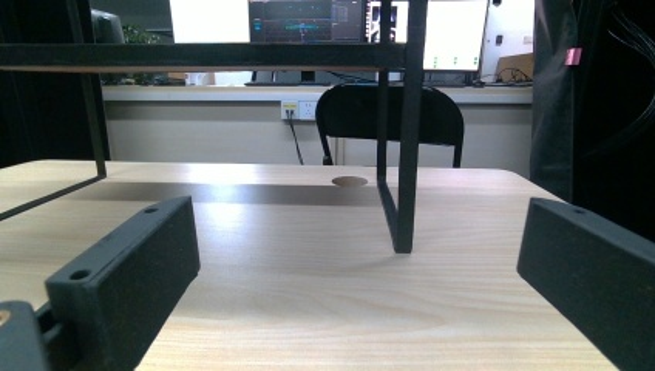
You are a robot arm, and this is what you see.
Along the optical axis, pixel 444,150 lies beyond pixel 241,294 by 1.22 meters.
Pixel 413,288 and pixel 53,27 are 1.56 meters apart.
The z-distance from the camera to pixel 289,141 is 1.58 meters.
